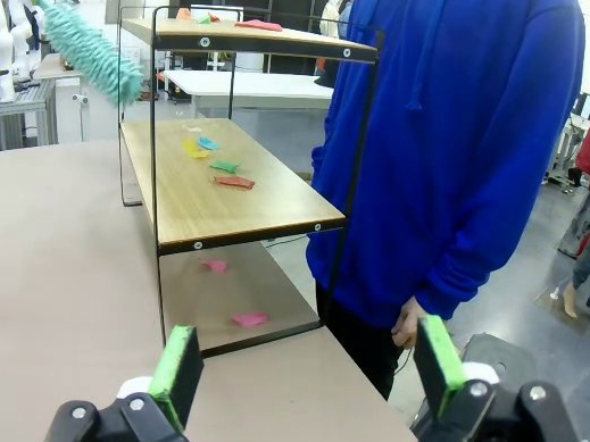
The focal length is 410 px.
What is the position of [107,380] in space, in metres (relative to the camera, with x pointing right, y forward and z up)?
(-0.204, 0.391, -0.175)

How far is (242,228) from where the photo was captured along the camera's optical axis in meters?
0.393

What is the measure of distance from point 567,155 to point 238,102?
3996mm

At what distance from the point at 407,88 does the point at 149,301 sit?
449 mm

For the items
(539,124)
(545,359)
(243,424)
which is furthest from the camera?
(545,359)

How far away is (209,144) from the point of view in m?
0.592

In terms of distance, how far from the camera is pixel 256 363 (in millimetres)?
453

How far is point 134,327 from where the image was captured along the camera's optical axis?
469 mm

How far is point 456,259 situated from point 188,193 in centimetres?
37.2

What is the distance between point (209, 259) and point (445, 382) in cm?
54.4

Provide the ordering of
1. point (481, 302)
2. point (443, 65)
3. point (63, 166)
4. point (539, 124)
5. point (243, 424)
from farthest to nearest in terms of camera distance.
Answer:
point (481, 302)
point (63, 166)
point (443, 65)
point (539, 124)
point (243, 424)

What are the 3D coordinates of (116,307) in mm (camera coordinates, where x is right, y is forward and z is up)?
(-233, 493, -114)

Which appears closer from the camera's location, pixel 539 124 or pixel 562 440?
pixel 562 440

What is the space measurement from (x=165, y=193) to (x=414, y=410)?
1309 millimetres

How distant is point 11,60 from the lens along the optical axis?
5.685 ft

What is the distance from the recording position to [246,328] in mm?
498

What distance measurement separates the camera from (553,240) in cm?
272.1

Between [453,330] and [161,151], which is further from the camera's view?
[453,330]

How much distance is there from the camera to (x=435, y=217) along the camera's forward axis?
0.561 meters

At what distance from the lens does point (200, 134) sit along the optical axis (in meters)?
0.636

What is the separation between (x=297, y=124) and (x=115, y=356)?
3552 millimetres

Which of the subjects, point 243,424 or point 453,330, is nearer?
point 243,424

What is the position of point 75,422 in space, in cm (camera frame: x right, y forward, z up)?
(-5.7, 8.7, -5.3)
